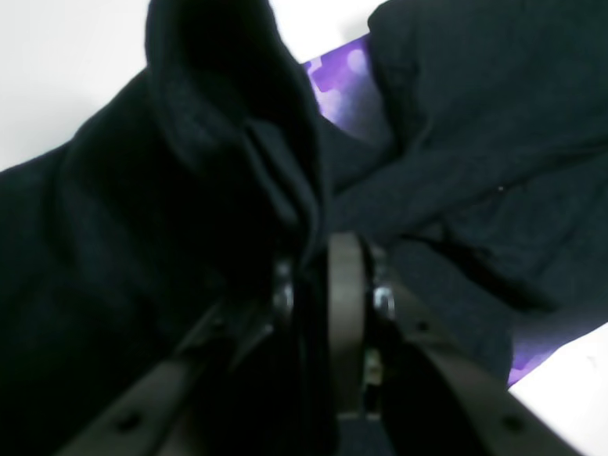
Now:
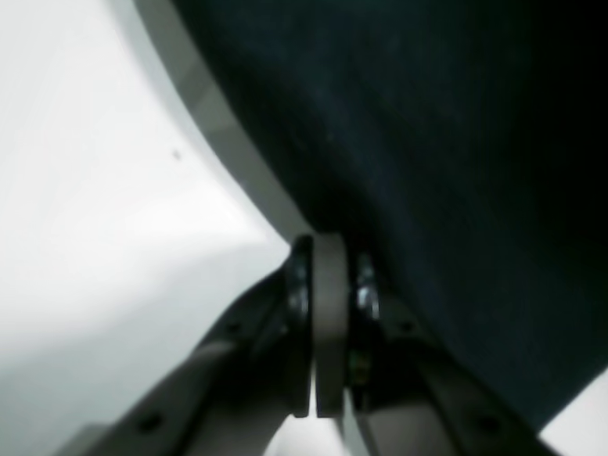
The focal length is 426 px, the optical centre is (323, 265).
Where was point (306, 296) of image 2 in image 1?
on the gripper
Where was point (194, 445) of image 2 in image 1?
on the gripper
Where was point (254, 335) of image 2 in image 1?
on the gripper
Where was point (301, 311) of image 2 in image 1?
on the gripper
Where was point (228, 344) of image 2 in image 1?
on the gripper
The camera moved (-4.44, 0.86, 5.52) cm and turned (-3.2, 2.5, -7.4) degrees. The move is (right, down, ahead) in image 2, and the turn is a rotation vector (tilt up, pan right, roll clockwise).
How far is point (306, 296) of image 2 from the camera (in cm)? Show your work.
In image 1: it moves with the camera, so can't triangulate
Depth by eye ≈ 9.6 cm
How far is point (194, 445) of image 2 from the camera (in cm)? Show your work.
In image 1: it moves with the camera, so can't triangulate
Depth by eye ≈ 6.1 cm
